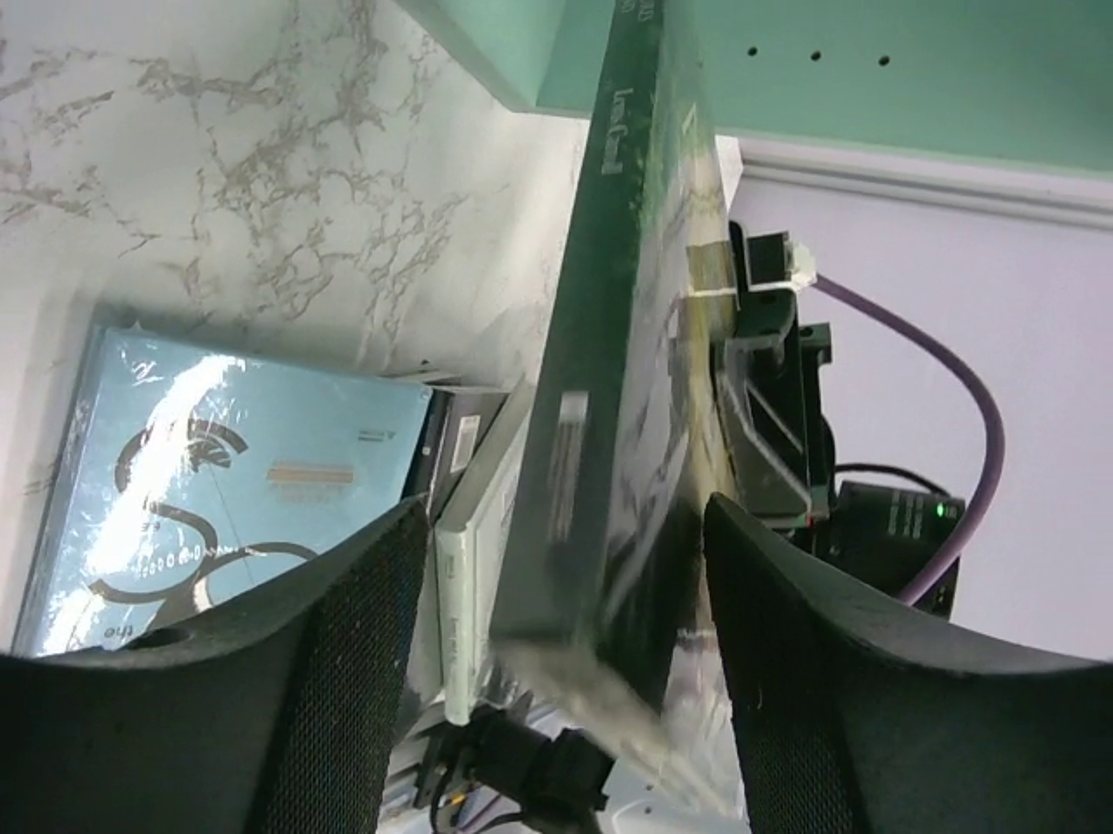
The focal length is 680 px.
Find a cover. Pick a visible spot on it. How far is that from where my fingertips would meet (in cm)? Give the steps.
Where the fingertips would meet: pixel (559, 504), depth ~ 14.9 cm
Cover: pixel (600, 624), depth ~ 8.5 cm
Forward = object depth - fingertip depth = 8.5 - 14.9 = -6.4 cm
Right of the fingertips ~ 0.6 cm
Down from the fingertips ~ 0.7 cm
Distance = sqrt(forward**2 + right**2 + down**2) = sqrt((-6.4)**2 + 0.6**2 + 0.7**2) = 6.5 cm
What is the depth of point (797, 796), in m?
0.083
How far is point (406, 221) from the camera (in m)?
0.362
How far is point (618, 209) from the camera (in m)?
0.117
